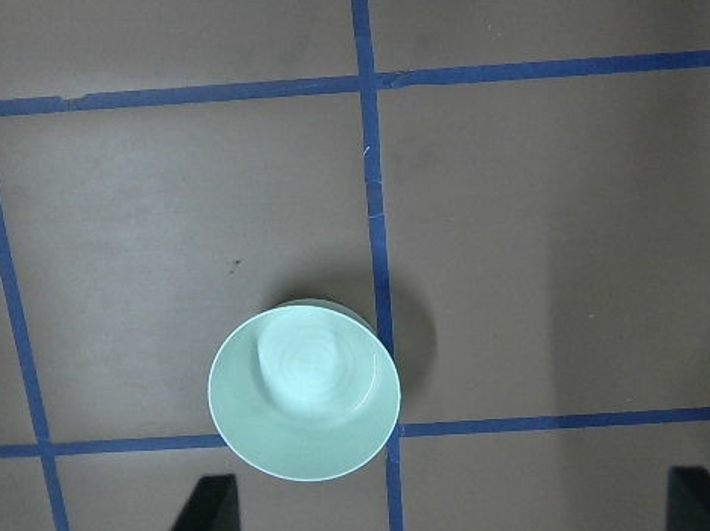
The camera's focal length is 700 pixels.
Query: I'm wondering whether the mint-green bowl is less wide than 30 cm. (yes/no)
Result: yes
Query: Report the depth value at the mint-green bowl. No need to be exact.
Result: approximately 48 cm
